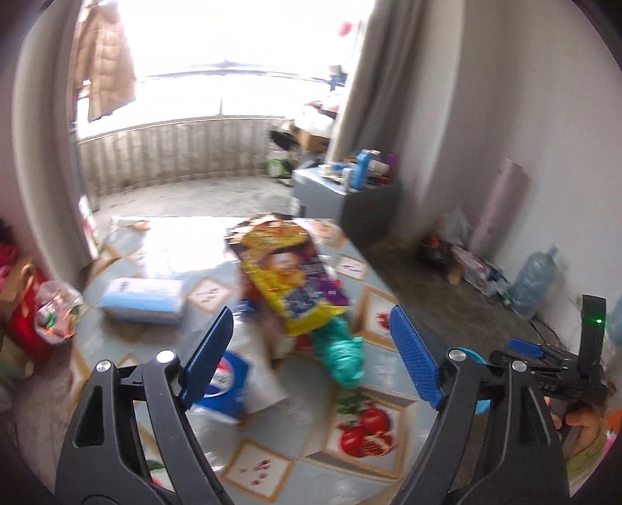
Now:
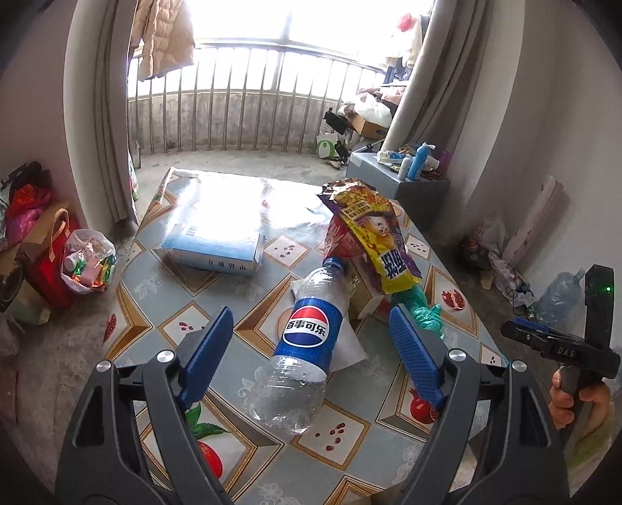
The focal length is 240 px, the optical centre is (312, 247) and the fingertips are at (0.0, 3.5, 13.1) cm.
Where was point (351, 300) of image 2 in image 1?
[267, 341]
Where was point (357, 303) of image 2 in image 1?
[272, 345]
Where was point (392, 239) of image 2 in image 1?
[301, 275]
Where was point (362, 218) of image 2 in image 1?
[266, 259]
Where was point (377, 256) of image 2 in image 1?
[277, 299]
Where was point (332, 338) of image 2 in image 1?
[237, 386]
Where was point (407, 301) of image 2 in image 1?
[326, 335]
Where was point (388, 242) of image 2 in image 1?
[294, 280]
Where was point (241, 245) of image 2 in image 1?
[165, 297]
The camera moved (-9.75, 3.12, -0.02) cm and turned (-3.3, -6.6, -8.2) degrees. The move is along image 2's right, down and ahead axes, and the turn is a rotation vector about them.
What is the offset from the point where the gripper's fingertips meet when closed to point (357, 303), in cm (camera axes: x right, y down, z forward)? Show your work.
Match in image 1: (272, 345)
Lens distortion: too large to triangulate
Estimated depth ≈ 31.7 cm
Right of the camera ≈ 6.2 cm
Down from the camera ≈ 7.7 cm
Offset = (right, down, depth) − fingertips = (6.2, 7.7, 31.7) − (0.0, 3.5, 13.1) = (6.2, 4.2, 18.6) cm
Would closing now pinch that exact spot? no
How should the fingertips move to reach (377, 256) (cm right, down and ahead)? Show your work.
Match in image 1: (277, 299)
Lens distortion: small
Without the rotation = (277, 299) rotated by (3.3, 6.6, 8.2) degrees = (299, 281)
Shift in x = 299 − 377 = -78 px
Pixels from centre = 299 − 312 = -13 px
Depth = (focal length × move right − pixels from centre × move ahead) / shift = (240 × (-9.75) − (-13) × (-0.02)) / (-78) = (-2340 − 0.26) / (-78) = -2340.26 / (-78) = 30.0 cm
Right of the camera ≈ 8.3 cm
Down from the camera ≈ 1.1 cm
Offset = (right, down, depth) − fingertips = (8.3, 1.1, 30.0) − (0.0, 3.5, 13.1) = (8.3, -2.4, 16.9) cm
Would closing now pinch that exact spot? no
